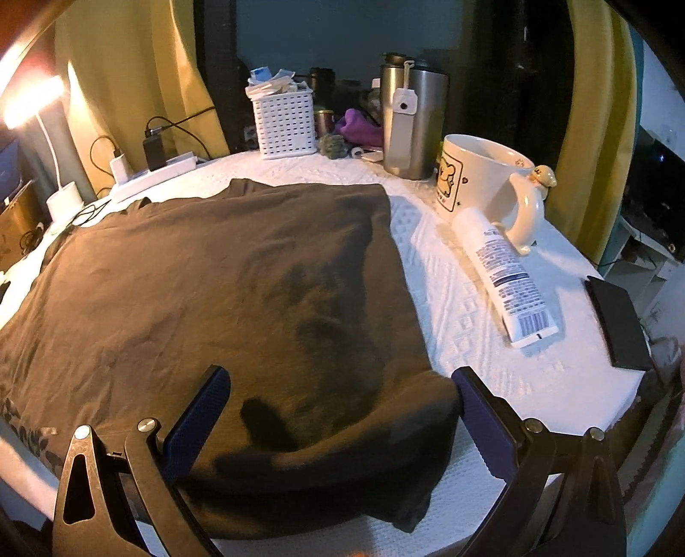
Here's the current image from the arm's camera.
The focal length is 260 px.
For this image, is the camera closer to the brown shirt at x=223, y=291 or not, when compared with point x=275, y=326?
No.

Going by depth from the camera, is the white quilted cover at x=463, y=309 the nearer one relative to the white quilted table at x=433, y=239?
Yes.

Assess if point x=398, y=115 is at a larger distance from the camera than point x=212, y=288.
Yes.

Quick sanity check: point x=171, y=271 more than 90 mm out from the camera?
Yes.

